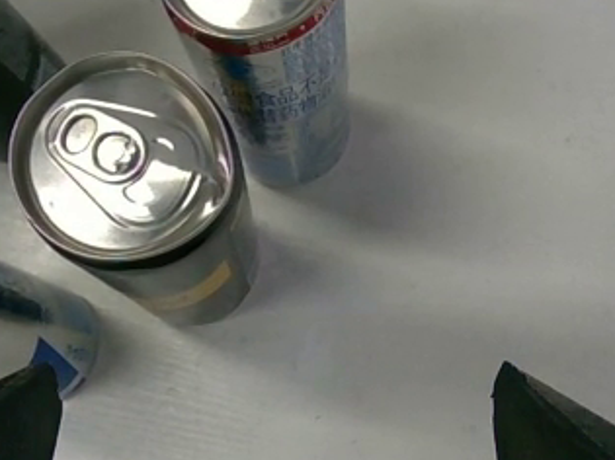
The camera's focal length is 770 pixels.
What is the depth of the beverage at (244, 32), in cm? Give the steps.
Actual span: about 4.8 cm
Opposite edges: (183, 43), (345, 16)
Span in pixels = sqrt((345 - 183)^2 + (43 - 16)^2) = 164 px
Depth = focal length * actual span / span in pixels = 770 * 4.8 / 164 = 22.5 cm
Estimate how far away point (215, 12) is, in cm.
20.8
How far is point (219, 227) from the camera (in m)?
0.192
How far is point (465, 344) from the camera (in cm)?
31.7
